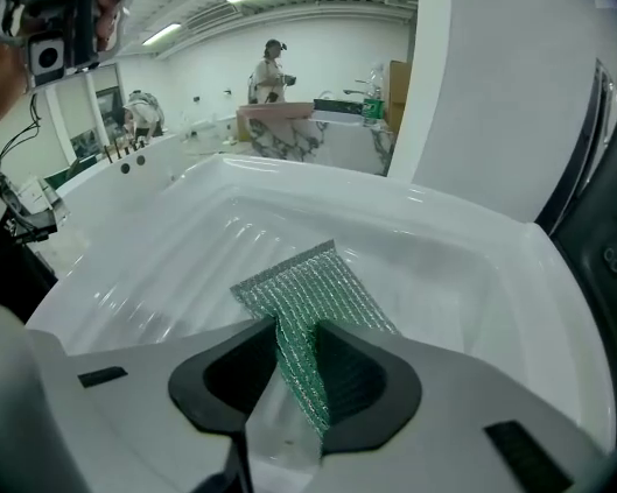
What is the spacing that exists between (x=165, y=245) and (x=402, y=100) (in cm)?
134.8

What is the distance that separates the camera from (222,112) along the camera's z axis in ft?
9.386

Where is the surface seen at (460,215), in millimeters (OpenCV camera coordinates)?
(162, -31, 156)

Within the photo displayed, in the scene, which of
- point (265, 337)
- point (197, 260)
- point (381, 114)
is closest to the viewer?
point (265, 337)

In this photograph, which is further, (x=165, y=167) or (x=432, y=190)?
(x=165, y=167)

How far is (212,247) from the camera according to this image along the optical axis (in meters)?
0.143

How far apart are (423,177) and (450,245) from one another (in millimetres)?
108

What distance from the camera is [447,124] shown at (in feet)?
0.485

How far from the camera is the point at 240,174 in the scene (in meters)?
0.194

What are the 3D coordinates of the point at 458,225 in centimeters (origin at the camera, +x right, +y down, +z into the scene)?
(15.4, -1.9, 15.1)

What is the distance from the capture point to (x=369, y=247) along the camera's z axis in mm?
169

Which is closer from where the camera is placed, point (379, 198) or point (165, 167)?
point (379, 198)

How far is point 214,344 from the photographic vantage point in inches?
2.73

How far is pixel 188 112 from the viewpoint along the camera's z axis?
2.714 m

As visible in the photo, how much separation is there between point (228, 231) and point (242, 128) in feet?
12.319

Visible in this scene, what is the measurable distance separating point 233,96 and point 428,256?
415.9 cm

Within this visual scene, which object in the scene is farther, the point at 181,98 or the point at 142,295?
the point at 181,98

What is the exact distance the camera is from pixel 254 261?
152 millimetres

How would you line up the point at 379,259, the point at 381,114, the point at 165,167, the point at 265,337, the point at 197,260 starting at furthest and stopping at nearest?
the point at 165,167 → the point at 381,114 → the point at 379,259 → the point at 197,260 → the point at 265,337

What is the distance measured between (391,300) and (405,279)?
0.028 metres

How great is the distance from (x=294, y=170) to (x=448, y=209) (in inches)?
6.90

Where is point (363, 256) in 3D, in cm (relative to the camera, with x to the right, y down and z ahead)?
(5.4, 1.1, 17.0)

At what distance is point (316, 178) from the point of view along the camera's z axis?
18.5cm
